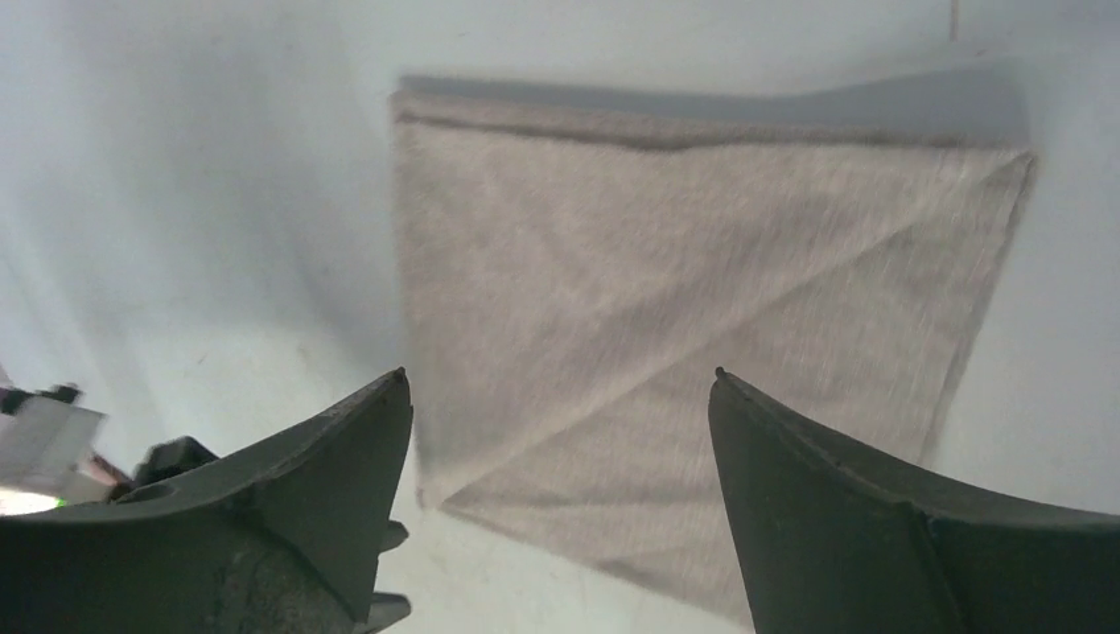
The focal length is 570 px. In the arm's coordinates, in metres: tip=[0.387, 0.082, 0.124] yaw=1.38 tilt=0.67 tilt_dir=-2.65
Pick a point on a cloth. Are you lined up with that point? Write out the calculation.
Cloth: at (635, 250)
Going straight down, the gripper lands at: (676, 268)
Gap right in the picture ~ -0.017 m
Gap up in the picture ~ 0.006 m
Picture right, in the arm's axes = (cos(yaw), sin(yaw)) = (cos(1.38), sin(1.38)) = (0.190, 0.982)
Picture up, in the arm's axes = (-sin(yaw), cos(yaw)) = (-0.982, 0.190)
Move = gap right * picture right + gap up * picture up = -0.017 * (0.190, 0.982) + 0.006 * (-0.982, 0.190) = (-0.009, -0.016) m
Target = tip + move = (0.387, 0.082) + (-0.009, -0.016) = (0.378, 0.066) m
Length of the move = sqrt((-0.009)**2 + (-0.016)**2) = 0.018 m
Lined up (within 0.02 m)? 0.018 < 0.02, so yes
